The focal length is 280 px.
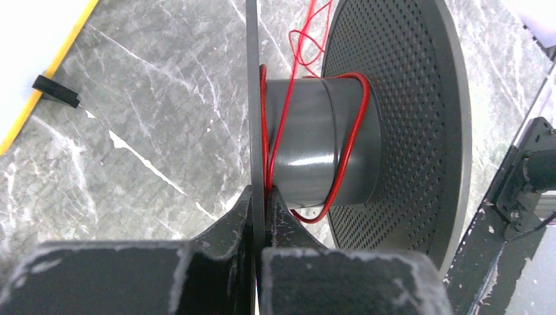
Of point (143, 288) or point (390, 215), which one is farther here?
point (390, 215)

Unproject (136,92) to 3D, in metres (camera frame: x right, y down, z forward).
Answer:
(-0.150, -0.071, 0.298)

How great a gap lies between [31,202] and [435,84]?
332 millimetres

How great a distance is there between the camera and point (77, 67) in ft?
0.933

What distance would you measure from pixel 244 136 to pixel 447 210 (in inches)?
9.89

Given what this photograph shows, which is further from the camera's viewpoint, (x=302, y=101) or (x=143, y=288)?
(x=302, y=101)

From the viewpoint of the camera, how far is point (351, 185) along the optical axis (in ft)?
0.493

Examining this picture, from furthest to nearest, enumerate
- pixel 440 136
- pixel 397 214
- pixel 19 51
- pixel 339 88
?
pixel 19 51
pixel 339 88
pixel 397 214
pixel 440 136

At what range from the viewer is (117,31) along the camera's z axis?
0.983ft

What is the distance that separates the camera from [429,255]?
0.358 feet

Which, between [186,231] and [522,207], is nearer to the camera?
[186,231]

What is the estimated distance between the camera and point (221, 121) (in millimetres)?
321

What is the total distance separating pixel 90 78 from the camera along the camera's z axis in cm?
28.6

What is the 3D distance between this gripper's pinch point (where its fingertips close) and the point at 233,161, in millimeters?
177

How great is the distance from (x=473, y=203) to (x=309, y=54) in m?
0.325

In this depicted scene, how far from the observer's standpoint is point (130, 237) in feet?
0.916

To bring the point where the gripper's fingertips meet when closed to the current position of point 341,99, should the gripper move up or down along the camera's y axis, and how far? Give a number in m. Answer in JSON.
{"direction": "up", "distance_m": 0.049}

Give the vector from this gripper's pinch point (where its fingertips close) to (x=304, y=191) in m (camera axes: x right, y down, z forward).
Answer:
(0.020, 0.000, 0.001)

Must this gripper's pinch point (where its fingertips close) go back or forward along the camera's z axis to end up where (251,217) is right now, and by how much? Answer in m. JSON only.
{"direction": "back", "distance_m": 0.050}

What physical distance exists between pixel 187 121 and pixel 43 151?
0.136 m

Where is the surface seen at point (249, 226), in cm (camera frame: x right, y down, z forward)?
(-0.9, 2.2, 9.3)

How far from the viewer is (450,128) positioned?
9.7 centimetres

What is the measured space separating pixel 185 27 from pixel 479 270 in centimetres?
51.1

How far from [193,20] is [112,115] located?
14.3 cm

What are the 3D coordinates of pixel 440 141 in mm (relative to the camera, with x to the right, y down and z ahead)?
(59, -6, 102)

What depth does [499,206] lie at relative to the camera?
0.422m

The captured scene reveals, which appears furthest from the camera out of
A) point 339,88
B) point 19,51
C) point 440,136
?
point 19,51
